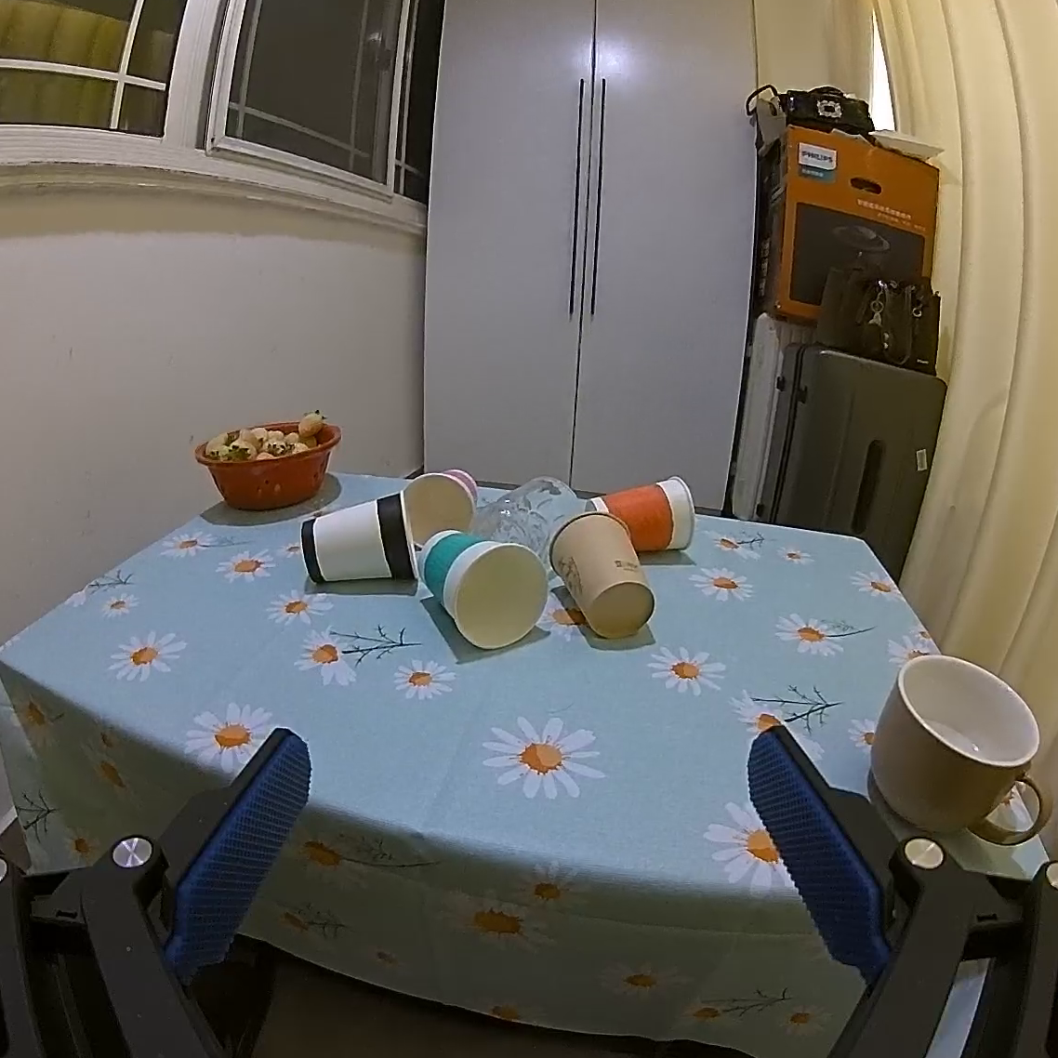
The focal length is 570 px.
Would pushing the orange-sleeved cup at (658, 515) away from the teal-sleeved cup at (493, 587) send it rightward in this image? yes
To find the orange-sleeved cup at (658, 515) in the image after spotting the teal-sleeved cup at (493, 587), should I look left or right? right
